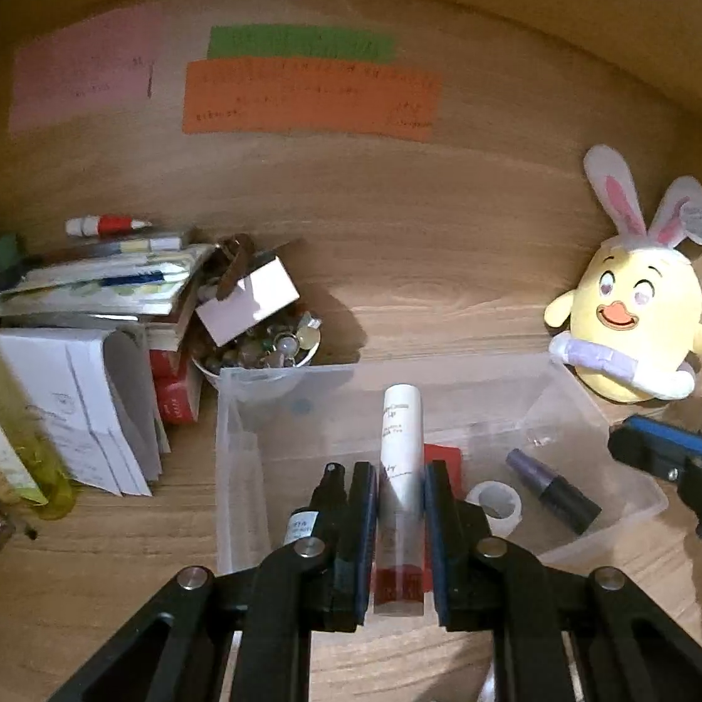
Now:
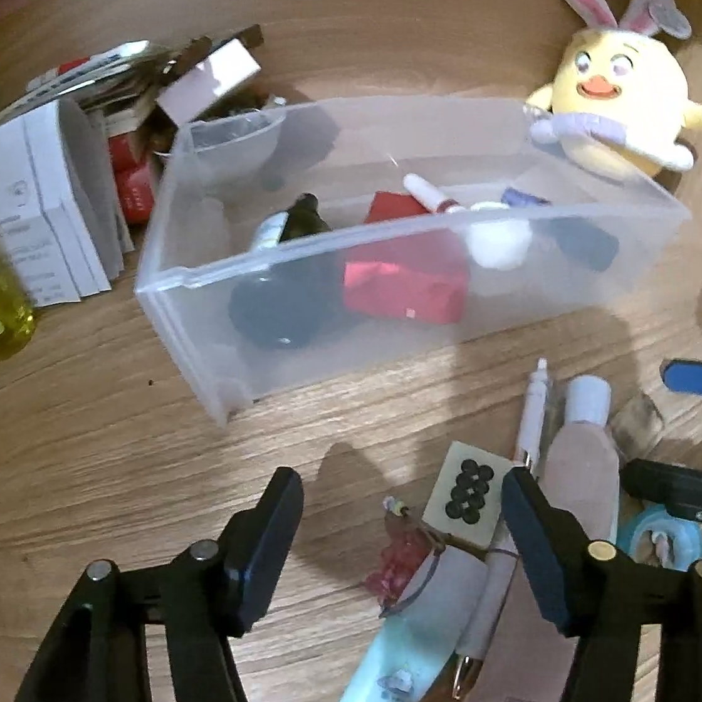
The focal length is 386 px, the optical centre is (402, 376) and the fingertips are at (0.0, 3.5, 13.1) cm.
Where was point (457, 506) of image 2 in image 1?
out of view
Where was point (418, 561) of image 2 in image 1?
out of view
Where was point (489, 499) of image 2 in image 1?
out of view
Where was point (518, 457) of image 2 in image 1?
out of view
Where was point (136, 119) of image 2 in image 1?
[177, 338]
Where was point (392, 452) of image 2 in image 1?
[389, 696]
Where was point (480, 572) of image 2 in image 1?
out of view
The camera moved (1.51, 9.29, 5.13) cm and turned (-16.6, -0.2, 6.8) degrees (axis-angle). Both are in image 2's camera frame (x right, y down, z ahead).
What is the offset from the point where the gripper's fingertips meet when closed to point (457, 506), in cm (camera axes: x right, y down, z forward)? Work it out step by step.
In image 1: out of view, so can't triangulate
Estimated depth ≈ 12.2 cm
Right of the camera ≈ 1.8 cm
Down from the camera ≈ 4.3 cm
From the fingertips = (right, down, depth) − fingertips = (1.8, 4.3, 12.2) − (0.0, 3.5, 13.1) = (1.8, 0.8, -0.9) cm
Is that point where the fingertips would close? yes
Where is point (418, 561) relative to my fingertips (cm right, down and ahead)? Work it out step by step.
In image 1: out of view, so can't triangulate
Estimated depth ≈ 11.4 cm
Right of the camera ≈ 0.5 cm
Down from the camera ≈ 5.9 cm
From the fingertips = (right, down, depth) − fingertips = (0.5, 5.9, 11.4) − (0.0, 3.5, 13.1) = (0.5, 2.4, -1.7) cm
Is that point where the fingertips would close? no
